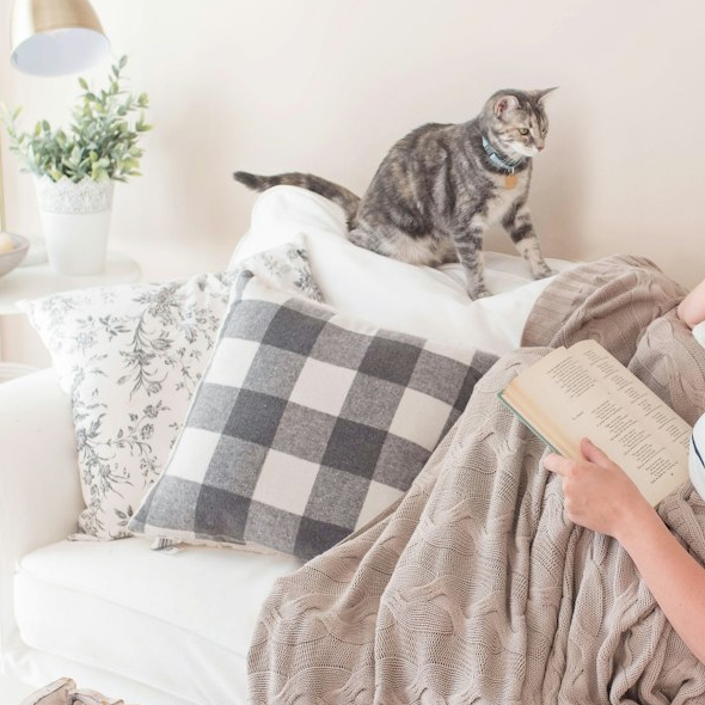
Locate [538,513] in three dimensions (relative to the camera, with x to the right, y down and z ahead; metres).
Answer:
(0.24, 0.21, 1.85)

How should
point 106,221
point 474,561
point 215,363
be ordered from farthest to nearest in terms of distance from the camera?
point 106,221, point 215,363, point 474,561

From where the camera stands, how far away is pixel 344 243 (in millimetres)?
2416

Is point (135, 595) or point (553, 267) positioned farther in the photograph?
point (553, 267)

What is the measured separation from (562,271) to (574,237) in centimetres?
26

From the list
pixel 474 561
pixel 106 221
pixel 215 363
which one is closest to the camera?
pixel 474 561

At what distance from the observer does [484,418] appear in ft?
6.48

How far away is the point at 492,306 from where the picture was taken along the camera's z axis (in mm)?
2241

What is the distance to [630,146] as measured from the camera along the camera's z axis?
243cm

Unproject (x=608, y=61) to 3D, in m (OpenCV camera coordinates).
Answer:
(0.43, -0.49, 2.42)

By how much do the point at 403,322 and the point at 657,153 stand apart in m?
0.53

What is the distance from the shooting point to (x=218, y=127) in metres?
2.90

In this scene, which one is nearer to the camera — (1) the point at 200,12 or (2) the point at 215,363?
(2) the point at 215,363

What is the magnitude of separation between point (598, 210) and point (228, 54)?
0.82 metres

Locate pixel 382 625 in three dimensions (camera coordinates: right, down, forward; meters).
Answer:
(0.04, 0.34, 1.79)

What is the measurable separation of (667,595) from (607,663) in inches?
4.6

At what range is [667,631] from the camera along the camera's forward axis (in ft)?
5.57

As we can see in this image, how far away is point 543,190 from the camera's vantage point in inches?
100

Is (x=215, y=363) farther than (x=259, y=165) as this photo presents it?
No

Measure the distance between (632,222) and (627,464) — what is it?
728mm

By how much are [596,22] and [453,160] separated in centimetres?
33

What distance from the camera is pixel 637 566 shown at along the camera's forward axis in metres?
1.71

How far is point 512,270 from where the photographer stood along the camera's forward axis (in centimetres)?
245
